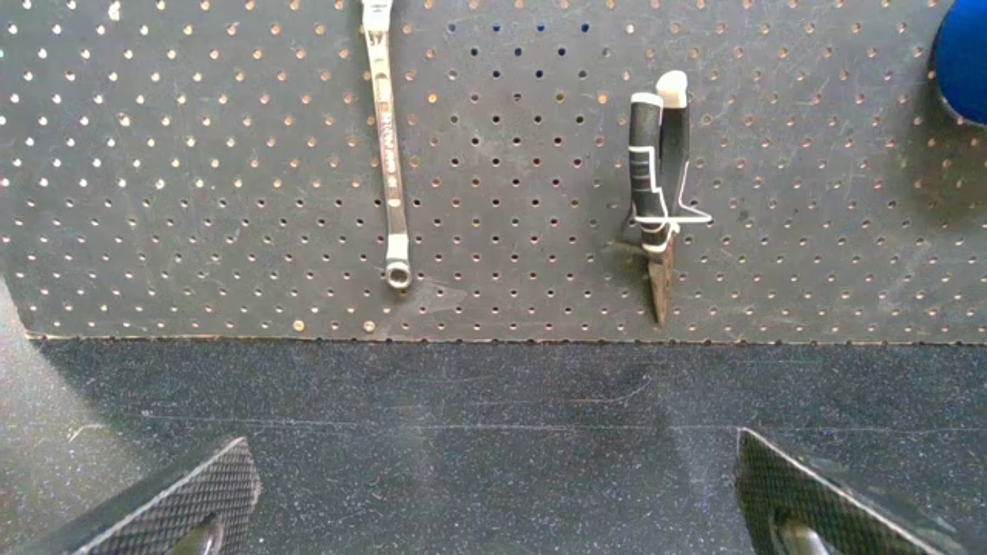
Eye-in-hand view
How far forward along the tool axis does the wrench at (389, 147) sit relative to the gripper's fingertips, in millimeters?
238 millimeters more.
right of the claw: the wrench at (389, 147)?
No.
